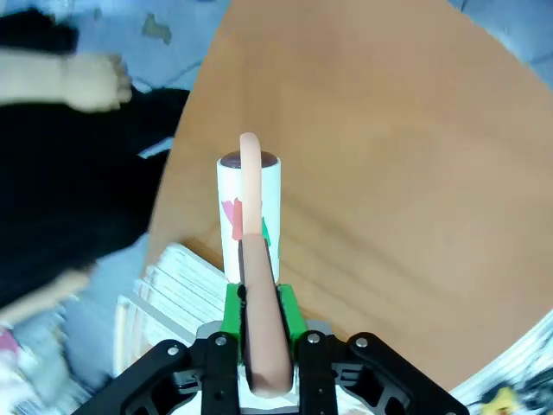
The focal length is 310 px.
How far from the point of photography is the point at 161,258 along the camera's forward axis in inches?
20.92

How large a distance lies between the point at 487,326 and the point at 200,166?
47.4 centimetres

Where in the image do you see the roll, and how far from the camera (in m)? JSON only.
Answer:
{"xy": [270, 194], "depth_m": 0.198}

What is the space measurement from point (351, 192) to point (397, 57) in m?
0.16

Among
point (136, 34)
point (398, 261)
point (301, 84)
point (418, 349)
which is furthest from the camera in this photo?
point (136, 34)

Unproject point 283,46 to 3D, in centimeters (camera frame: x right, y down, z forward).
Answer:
(0.7, -18.5, 31.5)

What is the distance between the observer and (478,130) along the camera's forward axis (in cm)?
27.9

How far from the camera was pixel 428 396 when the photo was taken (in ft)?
0.24

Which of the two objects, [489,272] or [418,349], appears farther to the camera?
[418,349]

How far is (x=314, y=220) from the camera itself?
0.40 metres

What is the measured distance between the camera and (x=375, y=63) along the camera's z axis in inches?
11.49

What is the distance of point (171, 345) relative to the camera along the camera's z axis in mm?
101

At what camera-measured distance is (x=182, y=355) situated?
9.5 cm

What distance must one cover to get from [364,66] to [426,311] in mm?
329

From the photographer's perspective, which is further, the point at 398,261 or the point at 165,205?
the point at 165,205

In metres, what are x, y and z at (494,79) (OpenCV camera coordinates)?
(0.225, -0.140, 0.250)

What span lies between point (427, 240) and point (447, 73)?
0.643 ft

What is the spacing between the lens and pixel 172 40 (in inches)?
44.11
